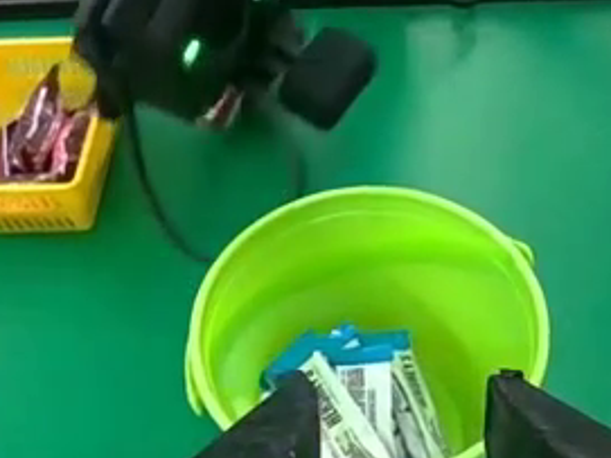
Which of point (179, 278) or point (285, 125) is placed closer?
point (179, 278)

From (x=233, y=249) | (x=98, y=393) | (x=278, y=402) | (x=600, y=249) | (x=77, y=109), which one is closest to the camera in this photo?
(x=278, y=402)

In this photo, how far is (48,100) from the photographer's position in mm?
530

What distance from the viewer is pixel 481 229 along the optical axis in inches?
12.81

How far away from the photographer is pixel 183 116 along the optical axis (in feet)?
1.36

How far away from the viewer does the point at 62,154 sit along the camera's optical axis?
0.50 meters

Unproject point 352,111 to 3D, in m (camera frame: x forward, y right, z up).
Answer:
(0.556, 0.036, 0.087)

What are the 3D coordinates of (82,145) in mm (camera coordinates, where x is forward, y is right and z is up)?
(508, -151, 56)

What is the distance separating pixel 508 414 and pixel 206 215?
1.374 ft

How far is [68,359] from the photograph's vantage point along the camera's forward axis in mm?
432

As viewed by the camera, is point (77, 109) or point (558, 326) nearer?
point (558, 326)

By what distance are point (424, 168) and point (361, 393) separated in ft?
0.68

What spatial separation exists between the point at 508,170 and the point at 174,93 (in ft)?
0.79

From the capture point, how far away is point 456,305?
1.194ft

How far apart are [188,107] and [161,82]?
4.5 cm

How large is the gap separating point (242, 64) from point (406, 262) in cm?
17.4

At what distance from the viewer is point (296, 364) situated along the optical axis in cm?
37.8

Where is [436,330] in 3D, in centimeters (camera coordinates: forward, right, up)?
(38.4, 7.0, -5.4)

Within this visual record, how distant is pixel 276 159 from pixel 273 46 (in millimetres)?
91

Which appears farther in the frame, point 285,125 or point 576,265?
point 285,125

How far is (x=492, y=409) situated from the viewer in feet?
0.32

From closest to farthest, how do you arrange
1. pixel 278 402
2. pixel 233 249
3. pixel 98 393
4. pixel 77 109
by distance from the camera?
pixel 278 402
pixel 233 249
pixel 98 393
pixel 77 109

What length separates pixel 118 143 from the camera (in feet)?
1.81
